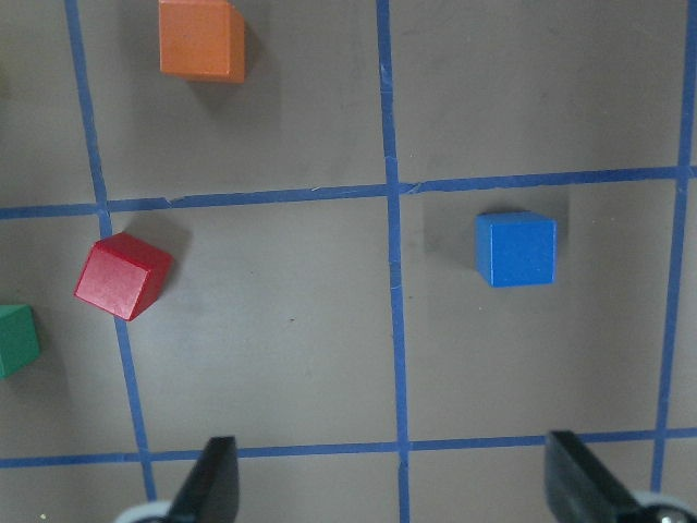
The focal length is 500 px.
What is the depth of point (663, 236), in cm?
42.6
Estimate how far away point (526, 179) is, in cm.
41.7
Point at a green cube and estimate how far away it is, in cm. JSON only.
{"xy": [17, 332], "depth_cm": 42.8}
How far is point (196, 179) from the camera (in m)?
0.420
